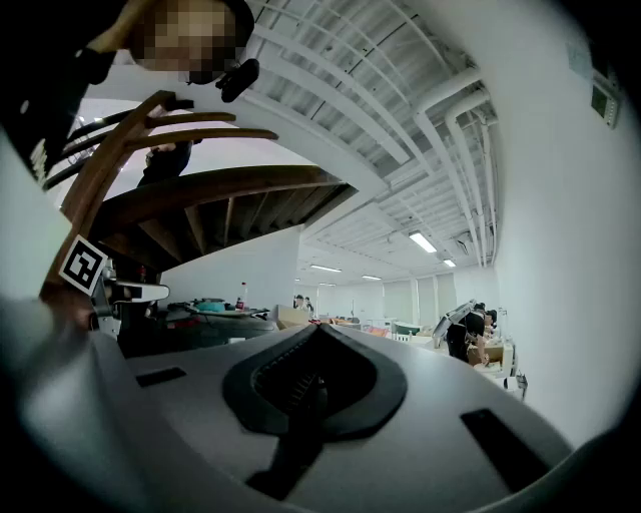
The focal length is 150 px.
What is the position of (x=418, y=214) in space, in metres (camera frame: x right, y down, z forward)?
(1.350, -0.518, 1.869)

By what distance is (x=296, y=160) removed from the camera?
1.16m

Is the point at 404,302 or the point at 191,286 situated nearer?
the point at 191,286

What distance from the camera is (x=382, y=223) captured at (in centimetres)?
224.9

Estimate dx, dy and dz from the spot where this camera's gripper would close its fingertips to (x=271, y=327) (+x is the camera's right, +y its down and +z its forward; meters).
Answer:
(-0.291, 0.401, 0.730)

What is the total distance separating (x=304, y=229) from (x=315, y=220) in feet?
1.11

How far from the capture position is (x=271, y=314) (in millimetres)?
1989

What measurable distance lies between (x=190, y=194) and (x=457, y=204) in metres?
3.09

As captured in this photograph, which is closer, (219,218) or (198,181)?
(198,181)

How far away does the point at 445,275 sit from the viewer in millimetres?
4365

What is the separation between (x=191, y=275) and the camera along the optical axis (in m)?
1.44

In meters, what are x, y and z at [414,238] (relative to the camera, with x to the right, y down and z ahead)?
(1.547, -0.219, 2.286)

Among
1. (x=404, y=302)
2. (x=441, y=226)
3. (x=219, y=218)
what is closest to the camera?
(x=219, y=218)

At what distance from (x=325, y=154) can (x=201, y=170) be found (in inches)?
36.25

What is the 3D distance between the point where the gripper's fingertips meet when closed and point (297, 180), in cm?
115.2

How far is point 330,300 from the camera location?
20.310 feet

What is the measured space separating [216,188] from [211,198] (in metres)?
0.07

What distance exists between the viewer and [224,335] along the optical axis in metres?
0.59

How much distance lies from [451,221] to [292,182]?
2939 mm

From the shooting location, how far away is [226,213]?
101.2 cm

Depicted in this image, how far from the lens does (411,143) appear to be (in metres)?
0.86

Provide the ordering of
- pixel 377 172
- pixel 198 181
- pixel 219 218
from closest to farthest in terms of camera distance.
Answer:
pixel 198 181
pixel 219 218
pixel 377 172

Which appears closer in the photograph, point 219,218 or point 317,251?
point 219,218

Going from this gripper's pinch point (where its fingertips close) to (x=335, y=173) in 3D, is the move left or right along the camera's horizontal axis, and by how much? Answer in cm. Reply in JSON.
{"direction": "right", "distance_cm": 13.6}

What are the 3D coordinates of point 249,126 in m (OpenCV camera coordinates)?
(-0.532, -0.935, 0.874)

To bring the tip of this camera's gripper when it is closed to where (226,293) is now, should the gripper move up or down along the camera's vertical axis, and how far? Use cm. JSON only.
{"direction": "down", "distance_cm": 45.6}

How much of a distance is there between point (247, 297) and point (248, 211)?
1.14 m
